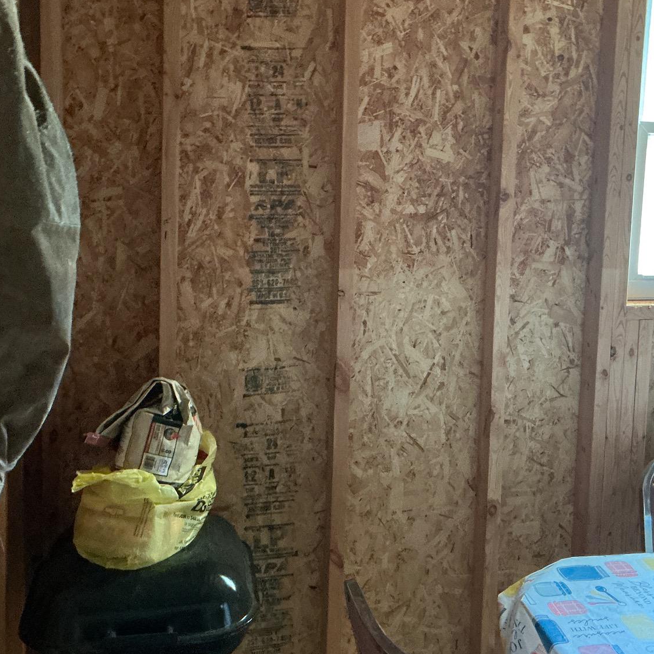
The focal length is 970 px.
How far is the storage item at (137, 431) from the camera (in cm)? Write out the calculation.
Endpoints: (115, 468), (192, 397)
True size ≈ 21.1 cm
Apparent size = √((192 - 115)² + (468 - 397)²) = 105 px
Depth = focal length × true size / apparent size = 970 × 21.1 / 105 = 194.9 cm
